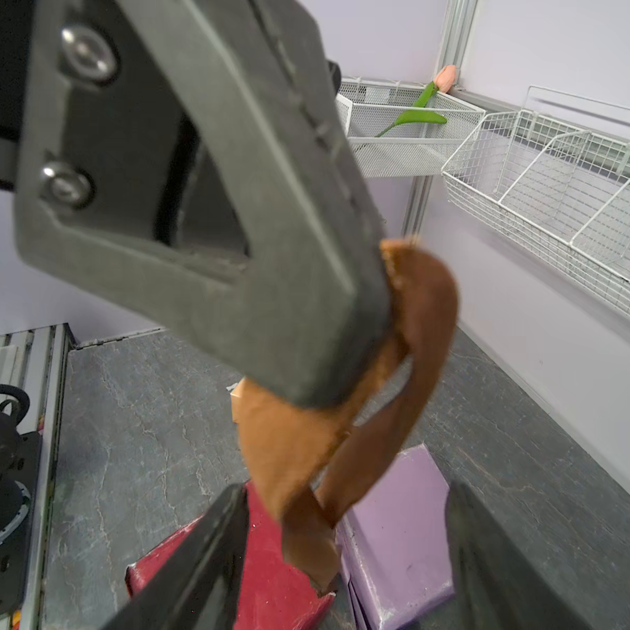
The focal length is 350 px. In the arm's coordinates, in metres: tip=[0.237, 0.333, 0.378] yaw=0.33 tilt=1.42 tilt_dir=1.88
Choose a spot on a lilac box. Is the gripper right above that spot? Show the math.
Lilac box: pixel (391, 532)
Spot straight below the gripper: (345, 507)
Gap right in the picture ≈ 0.081 m
Gap up in the picture ≈ 0.122 m, ignoring height (the point only appears below the landing spot because of the viewpoint)
Picture right, in the arm's axes = (cos(yaw), sin(yaw)) = (cos(0.33), sin(0.33)) = (0.946, 0.324)
Picture up, in the arm's axes = (-sin(yaw), cos(yaw)) = (-0.324, 0.946)
Move = gap right × picture right + gap up × picture up = 0.081 × (0.946, 0.324) + 0.122 × (-0.324, 0.946) = (0.037, 0.142) m
New position = tip + move = (0.237, 0.333) + (0.037, 0.142) = (0.274, 0.475) m
Length of the move = √(0.037² + 0.142²) = 0.147 m
Lined up (within 0.02 m)? 0.147 ≥ 0.02, so no
